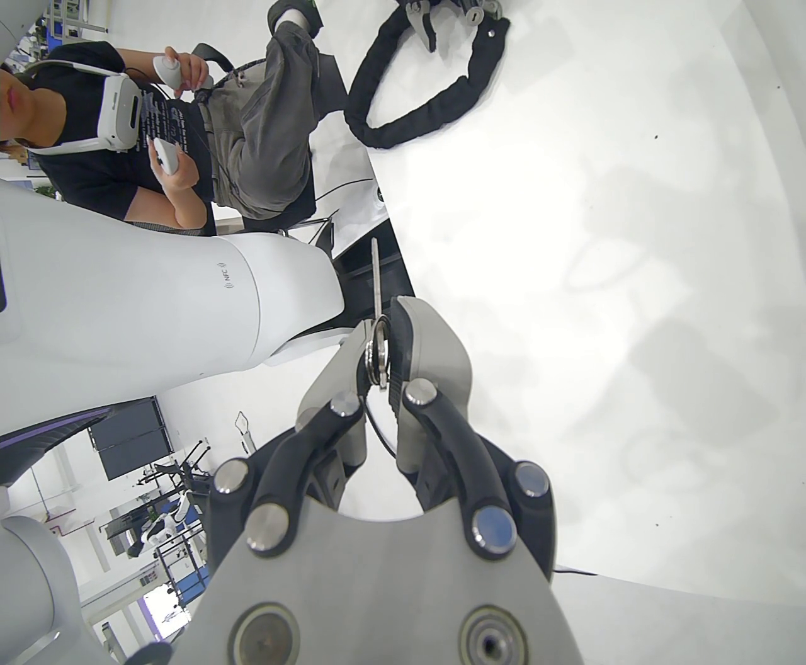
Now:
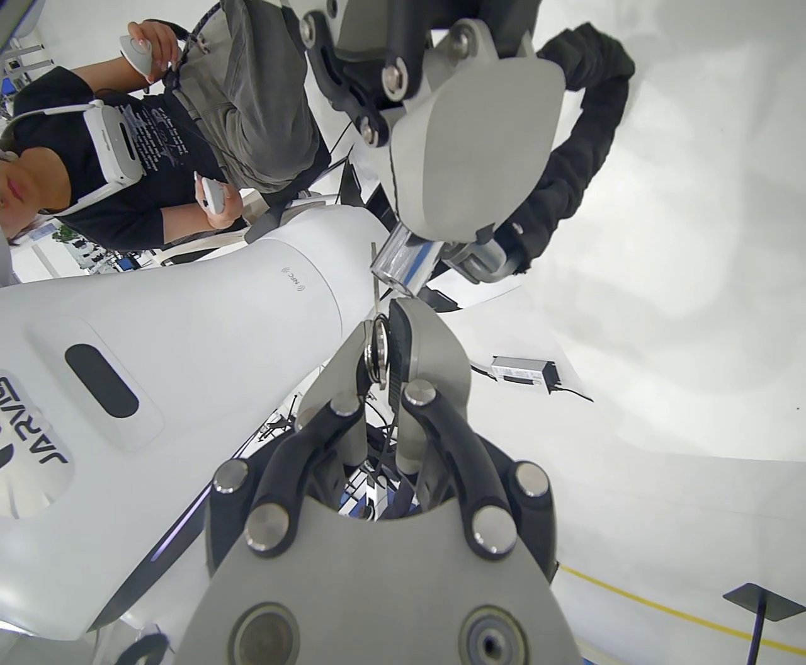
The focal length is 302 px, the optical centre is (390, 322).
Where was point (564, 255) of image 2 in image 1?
[473, 329]
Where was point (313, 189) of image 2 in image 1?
[292, 233]
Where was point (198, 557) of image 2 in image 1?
out of view
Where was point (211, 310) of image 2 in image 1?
[126, 267]
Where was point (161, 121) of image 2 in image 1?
[175, 119]
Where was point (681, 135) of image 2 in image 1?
[569, 249]
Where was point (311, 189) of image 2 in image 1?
[290, 232]
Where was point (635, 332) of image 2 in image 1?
[520, 416]
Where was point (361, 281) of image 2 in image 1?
[292, 304]
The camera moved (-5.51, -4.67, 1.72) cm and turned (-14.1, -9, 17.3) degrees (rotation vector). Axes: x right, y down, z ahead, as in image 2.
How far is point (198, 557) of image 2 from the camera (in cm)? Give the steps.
In image 1: out of view, so can't triangulate
Depth by eye: about 27.5 cm
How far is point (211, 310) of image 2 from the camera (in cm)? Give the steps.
In image 1: (126, 267)
Lens distortion: too large to triangulate
Depth by eye: about 32.2 cm
